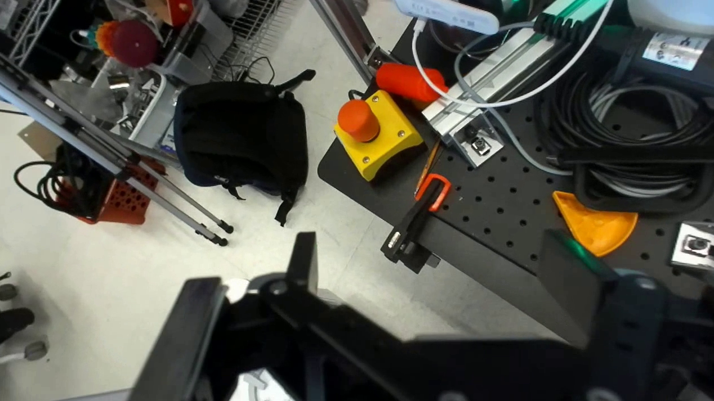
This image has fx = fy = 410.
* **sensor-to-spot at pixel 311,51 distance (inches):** 62.7
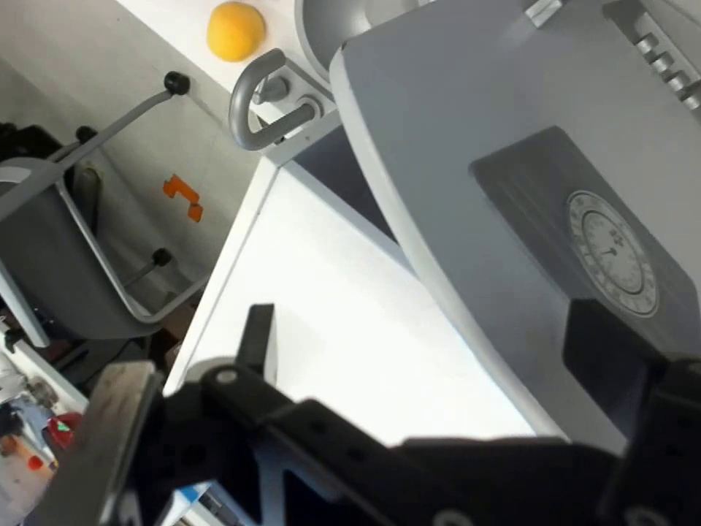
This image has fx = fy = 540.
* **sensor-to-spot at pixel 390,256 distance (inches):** 9.0
